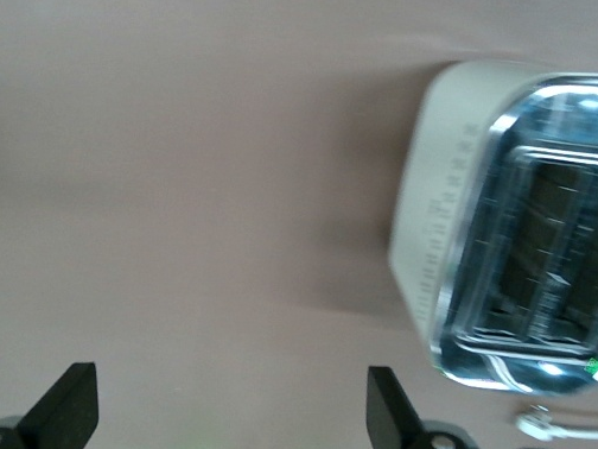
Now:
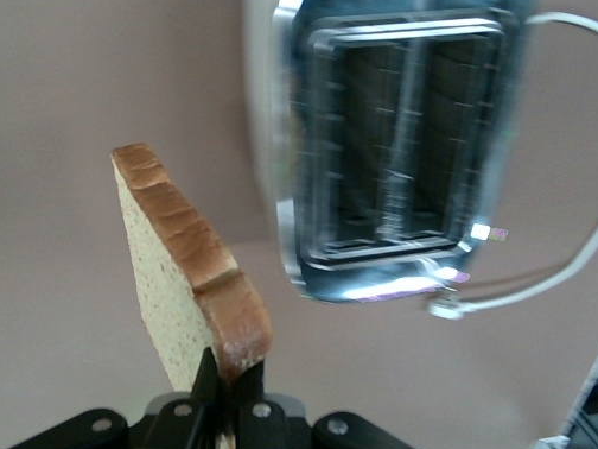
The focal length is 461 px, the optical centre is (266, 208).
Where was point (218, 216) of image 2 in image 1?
[341, 281]
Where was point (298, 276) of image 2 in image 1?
[437, 348]
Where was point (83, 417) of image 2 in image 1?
on the gripper
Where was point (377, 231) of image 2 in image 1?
[523, 326]
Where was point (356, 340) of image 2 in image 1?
hidden
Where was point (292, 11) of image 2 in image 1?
[504, 127]
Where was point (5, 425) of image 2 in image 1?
hidden
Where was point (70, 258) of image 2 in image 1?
[200, 288]
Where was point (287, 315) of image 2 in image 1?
hidden
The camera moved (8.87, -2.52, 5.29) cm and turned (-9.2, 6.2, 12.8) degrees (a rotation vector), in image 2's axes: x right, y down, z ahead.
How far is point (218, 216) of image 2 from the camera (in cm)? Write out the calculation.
In image 1: (341, 281)
Lens distortion: small
Corrected for the turn = (341, 281) rotated by (9.2, -6.2, -12.8) degrees = (296, 194)
Parallax in x = 296 − 218 = 78 px
Pixels from centre = 296 − 266 = 30 px
Depth = (focal length × move right − pixels from centre × move ahead) / parallax = (461 × 8.87 − 30 × 5.29) / 78 = (4089.07 − 158.7) / 78 = 3930.37 / 78 = 50.4 cm
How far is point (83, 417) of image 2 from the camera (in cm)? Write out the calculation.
In image 1: it moves with the camera, so can't triangulate
Depth ≈ 11.1 cm
